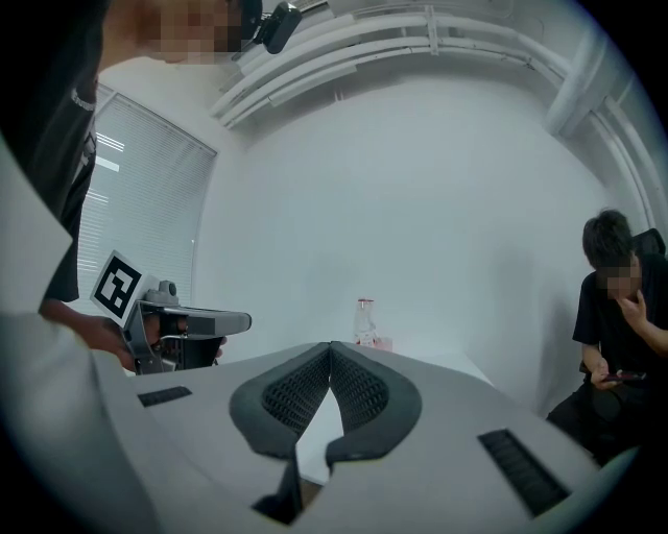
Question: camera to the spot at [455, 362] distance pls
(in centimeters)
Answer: 48.5 cm

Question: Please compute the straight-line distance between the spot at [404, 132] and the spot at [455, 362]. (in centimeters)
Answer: 126.4 cm

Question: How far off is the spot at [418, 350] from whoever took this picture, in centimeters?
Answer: 61.6 cm

